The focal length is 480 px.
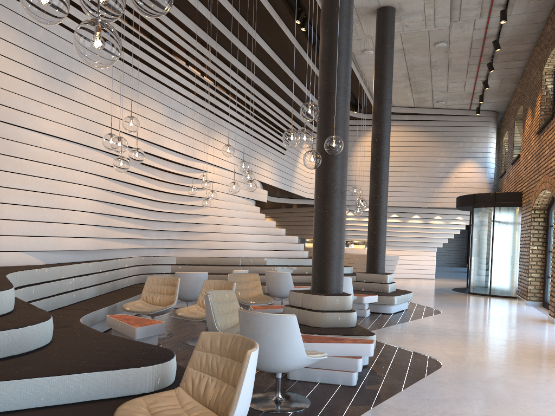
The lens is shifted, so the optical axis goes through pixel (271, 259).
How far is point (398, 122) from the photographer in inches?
673

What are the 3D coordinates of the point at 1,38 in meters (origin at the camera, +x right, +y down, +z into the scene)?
(-2.99, -2.44, 5.27)

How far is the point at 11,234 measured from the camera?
215 inches

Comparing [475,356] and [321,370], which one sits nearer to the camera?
[321,370]

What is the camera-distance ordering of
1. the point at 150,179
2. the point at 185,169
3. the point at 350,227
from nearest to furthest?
the point at 150,179 → the point at 185,169 → the point at 350,227

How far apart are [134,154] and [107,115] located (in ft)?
7.80

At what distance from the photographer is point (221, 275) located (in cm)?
1015

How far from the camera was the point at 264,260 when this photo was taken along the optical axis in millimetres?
10788

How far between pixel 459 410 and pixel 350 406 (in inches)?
33.5

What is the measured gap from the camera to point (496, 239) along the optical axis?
12679 mm

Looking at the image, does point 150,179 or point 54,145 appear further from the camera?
point 150,179

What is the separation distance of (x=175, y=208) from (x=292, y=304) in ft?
15.7

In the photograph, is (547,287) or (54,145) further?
(547,287)

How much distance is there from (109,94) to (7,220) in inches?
101

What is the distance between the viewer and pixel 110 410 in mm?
2523

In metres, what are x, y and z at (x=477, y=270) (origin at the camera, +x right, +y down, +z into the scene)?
(5.62, 0.28, 13.06)

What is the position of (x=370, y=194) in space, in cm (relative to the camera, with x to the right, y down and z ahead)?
(201, -132, 968)

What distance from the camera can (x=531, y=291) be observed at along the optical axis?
1098 centimetres

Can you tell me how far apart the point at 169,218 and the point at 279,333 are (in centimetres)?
656

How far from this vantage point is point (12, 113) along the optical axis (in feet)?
17.7

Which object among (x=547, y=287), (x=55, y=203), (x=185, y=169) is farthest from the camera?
(x=547, y=287)

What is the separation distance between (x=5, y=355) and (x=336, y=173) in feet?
12.5

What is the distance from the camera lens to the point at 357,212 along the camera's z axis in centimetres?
848
